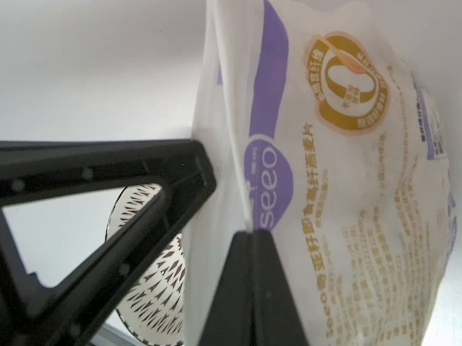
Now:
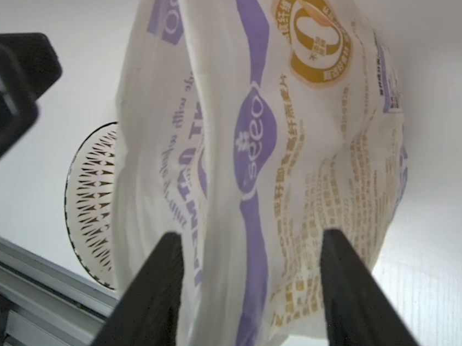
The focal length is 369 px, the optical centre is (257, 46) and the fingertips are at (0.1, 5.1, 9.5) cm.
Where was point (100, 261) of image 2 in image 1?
[148, 326]
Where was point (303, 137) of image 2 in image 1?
[326, 187]
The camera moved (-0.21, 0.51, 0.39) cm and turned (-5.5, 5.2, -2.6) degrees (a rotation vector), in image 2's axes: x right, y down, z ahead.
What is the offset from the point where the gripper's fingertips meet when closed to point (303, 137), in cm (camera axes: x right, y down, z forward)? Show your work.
In image 1: (326, 187)
Lens distortion: small, but non-square pixels can throw off triangulation
Depth ~ 13.4 cm
Right of the camera ~ 1.7 cm
Down from the camera ~ 3.1 cm
From the fingertips = (right, down, depth) - fingertips = (1.7, 3.1, 13.4) - (0.1, 5.1, 9.5) = (1.6, -2.0, 3.9) cm
Between the fingers? no
